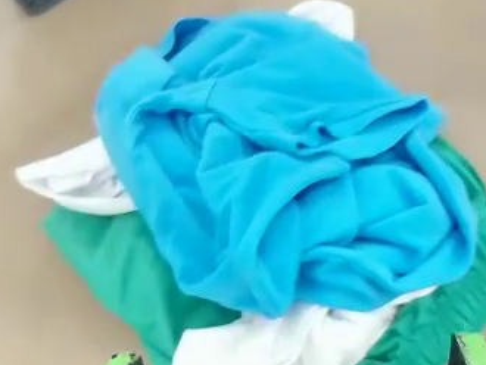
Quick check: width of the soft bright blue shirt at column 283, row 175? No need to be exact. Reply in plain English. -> Roughly 0.21 metres.
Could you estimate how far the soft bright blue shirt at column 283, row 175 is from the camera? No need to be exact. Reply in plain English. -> Looks like 0.29 metres.
